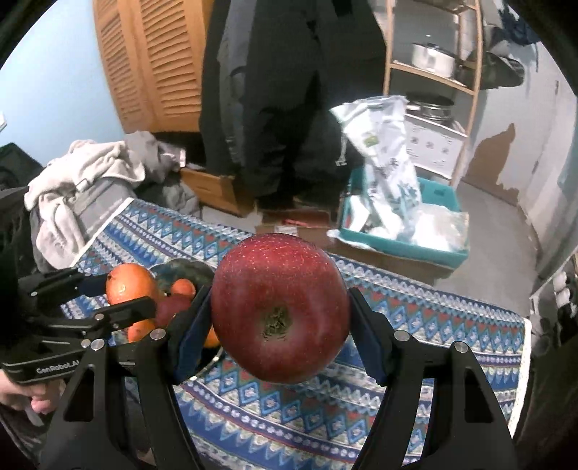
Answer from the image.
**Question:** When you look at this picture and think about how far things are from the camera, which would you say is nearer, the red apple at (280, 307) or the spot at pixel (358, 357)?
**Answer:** red apple at (280, 307)

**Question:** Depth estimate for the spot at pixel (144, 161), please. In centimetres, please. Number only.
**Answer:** 72.1

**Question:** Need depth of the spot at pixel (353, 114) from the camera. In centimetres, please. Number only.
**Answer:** 41.0

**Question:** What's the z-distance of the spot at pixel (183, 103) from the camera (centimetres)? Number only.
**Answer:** 67.0

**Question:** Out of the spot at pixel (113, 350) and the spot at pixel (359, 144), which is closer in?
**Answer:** spot at pixel (113, 350)

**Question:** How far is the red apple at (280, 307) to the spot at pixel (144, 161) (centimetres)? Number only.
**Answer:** 88.8

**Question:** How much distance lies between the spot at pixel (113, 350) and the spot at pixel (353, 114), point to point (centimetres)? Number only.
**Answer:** 51.2

